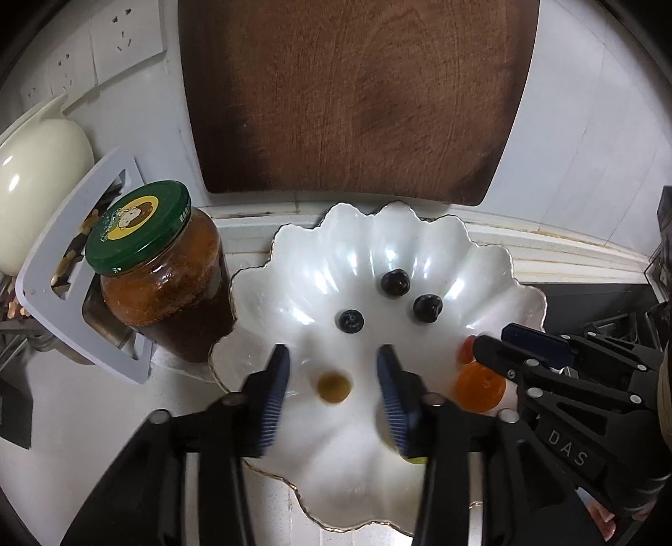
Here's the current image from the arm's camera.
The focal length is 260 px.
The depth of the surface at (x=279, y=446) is 14.1 centimetres.
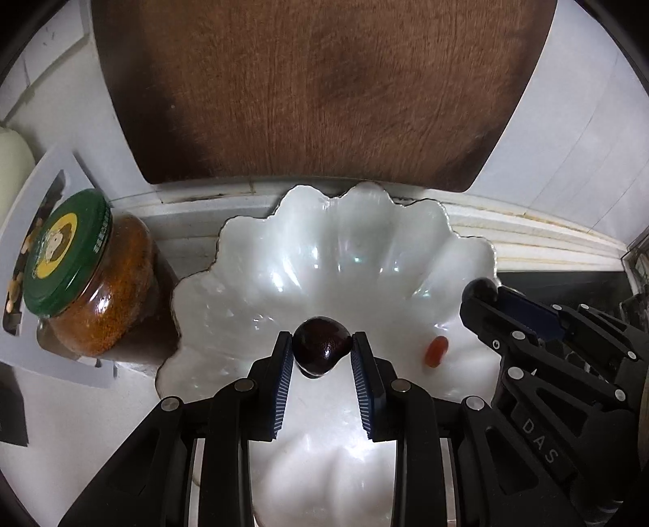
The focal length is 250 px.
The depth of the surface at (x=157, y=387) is 11.7 centimetres.
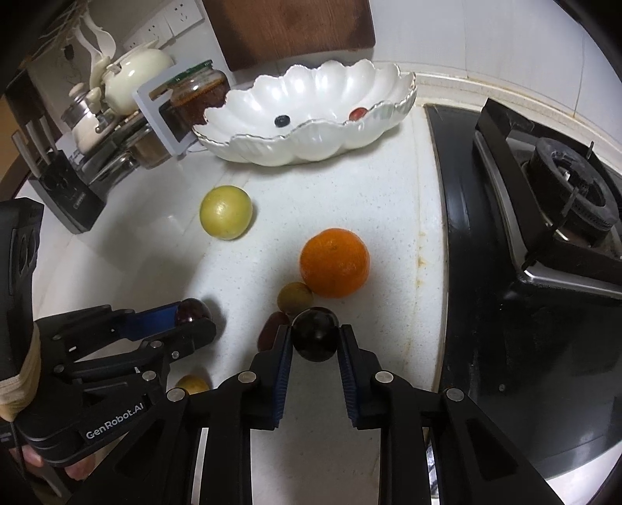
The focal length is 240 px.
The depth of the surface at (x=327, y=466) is 10.6 centimetres.
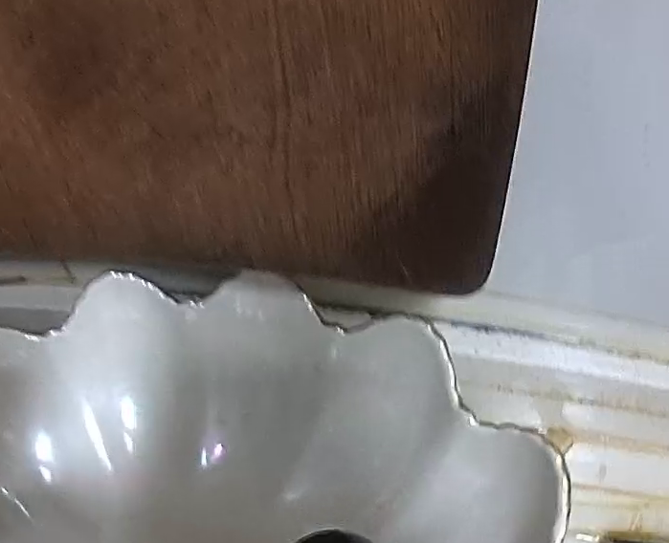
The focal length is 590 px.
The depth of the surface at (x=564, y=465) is 15.8 centimetres.
